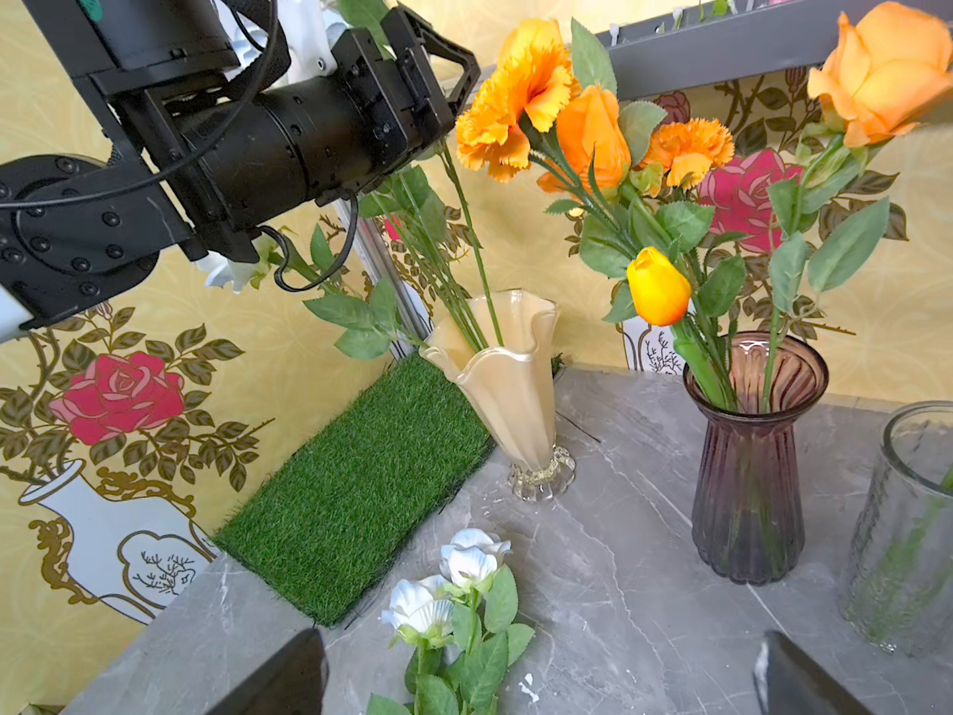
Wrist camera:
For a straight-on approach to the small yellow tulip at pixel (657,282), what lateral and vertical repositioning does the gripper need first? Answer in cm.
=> 6.9 cm to the right and 2.9 cm up
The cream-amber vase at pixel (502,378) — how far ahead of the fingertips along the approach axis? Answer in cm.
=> 33.4 cm
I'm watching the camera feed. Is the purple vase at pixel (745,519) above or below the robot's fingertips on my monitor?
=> above
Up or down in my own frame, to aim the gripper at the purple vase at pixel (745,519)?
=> down
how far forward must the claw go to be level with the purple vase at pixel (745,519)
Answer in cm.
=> 23.0 cm
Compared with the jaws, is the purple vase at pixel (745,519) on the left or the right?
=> right
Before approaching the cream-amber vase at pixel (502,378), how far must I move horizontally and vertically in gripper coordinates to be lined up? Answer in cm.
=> 3.1 cm to the left and 9.0 cm down
